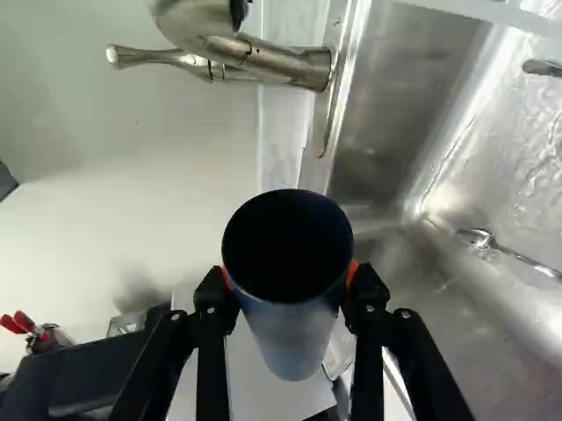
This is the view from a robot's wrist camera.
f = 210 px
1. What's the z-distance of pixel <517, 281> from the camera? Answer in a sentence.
The distance between the lens and pixel <517, 281> is 291 mm.
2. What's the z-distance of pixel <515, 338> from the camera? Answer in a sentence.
The distance between the lens and pixel <515, 338> is 263 mm.
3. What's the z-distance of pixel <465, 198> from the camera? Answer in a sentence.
The distance between the lens and pixel <465, 198> is 344 mm.
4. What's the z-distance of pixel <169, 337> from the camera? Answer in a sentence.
The distance between the lens and pixel <169, 337> is 107 mm.
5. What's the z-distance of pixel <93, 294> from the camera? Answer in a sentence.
The distance between the lens and pixel <93, 294> is 552 mm.
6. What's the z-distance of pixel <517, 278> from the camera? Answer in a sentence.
The distance between the lens and pixel <517, 278> is 291 mm.
